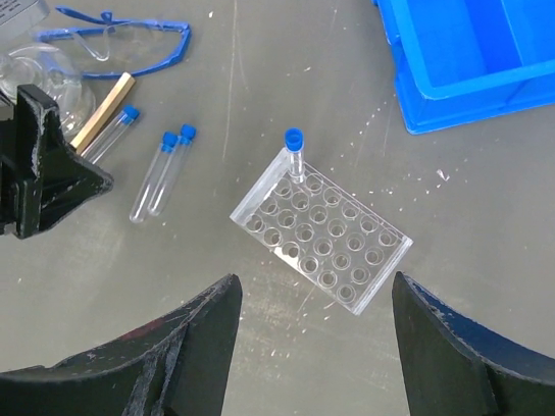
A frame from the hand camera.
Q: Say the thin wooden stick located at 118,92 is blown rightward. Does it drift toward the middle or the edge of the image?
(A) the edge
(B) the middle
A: (B) the middle
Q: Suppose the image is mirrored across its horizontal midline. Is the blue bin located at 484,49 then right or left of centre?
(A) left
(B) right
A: (B) right
